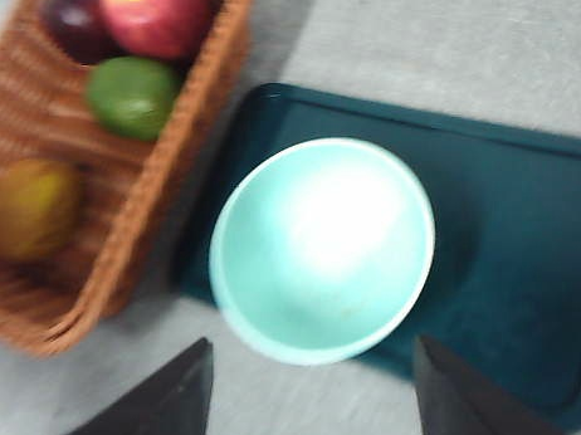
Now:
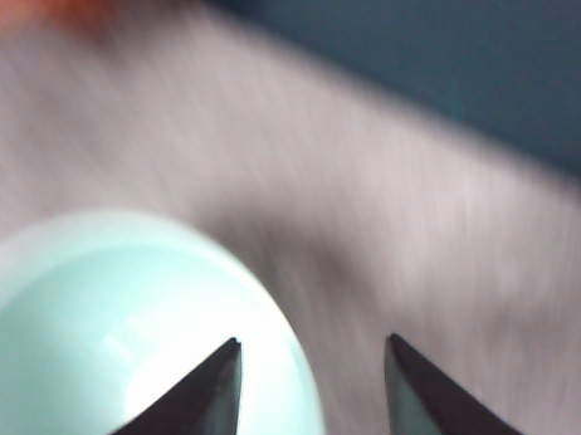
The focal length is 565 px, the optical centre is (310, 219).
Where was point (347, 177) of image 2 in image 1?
[285, 396]
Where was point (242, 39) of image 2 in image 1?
[211, 311]
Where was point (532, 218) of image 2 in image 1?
[395, 410]
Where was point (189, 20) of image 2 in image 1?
[178, 302]
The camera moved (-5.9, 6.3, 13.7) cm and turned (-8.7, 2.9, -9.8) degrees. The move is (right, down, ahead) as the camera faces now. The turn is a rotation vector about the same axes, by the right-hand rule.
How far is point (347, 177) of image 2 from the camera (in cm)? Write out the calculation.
Match in image 1: (285, 396)
Lens distortion: small
With the camera's turn undone = (285, 396) rotated by (8.7, -2.9, 9.8) degrees = (236, 297)
Parallax in y = 297 - 177 = 120 px
Pixels from centre = 297 - 219 = 78 px
Depth = (focal length * move down - pixels from centre * move ahead) / parallax = (565 * 6.3 - 78 * 13.7) / 120 = (3559.5 - 1068.6) / 120 = 2490.9 / 120 = 20.8 cm
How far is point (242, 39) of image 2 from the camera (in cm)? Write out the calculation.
Match in image 1: (211, 311)
Lens distortion: small
With the camera's turn undone = (211, 311) rotated by (8.7, -2.9, 9.8) degrees = (176, 205)
Parallax in y = 205 - 39 = 166 px
Pixels from centre = 205 - 219 = -14 px
Depth = (focal length * move down - pixels from centre * move ahead) / parallax = (565 * 6.3 - (-14) * 13.7) / 166 = (3559.5 - (-191.8)) / 166 = 3751.3 / 166 = 22.6 cm
